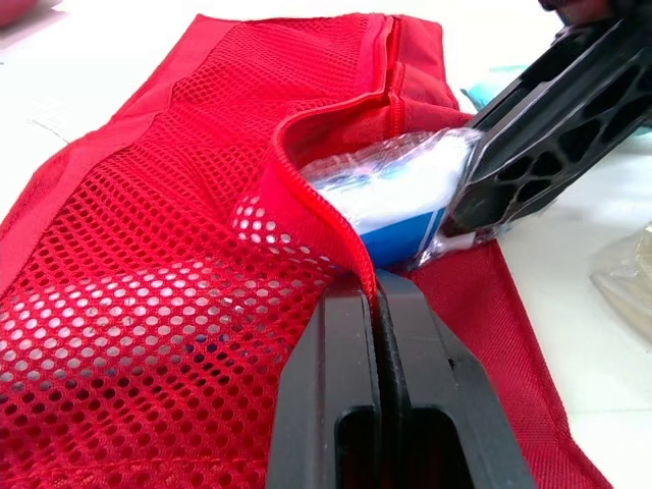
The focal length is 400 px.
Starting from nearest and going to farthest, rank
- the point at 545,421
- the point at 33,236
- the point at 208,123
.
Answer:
the point at 545,421
the point at 33,236
the point at 208,123

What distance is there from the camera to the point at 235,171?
148 millimetres

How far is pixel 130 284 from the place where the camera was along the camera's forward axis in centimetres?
11.0

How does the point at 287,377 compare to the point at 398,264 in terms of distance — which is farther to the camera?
the point at 398,264

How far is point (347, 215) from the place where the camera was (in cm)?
10.3

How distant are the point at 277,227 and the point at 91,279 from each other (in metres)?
0.056

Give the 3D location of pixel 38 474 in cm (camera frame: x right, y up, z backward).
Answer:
(-5.7, -4.5, -7.8)

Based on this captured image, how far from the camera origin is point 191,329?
3.96 inches

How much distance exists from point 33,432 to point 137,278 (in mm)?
42

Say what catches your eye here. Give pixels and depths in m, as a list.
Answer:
- packet (397, 193): 0.106 m

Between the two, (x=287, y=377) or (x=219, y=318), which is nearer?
(x=287, y=377)

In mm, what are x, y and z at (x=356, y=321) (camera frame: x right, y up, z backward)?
(5, -13, -69)

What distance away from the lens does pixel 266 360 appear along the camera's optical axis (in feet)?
0.298

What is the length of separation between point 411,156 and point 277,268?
0.159 ft

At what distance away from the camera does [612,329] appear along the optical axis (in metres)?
0.112

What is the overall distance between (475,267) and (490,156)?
0.119 ft

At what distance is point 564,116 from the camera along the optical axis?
0.103 meters

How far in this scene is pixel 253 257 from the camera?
0.114 meters
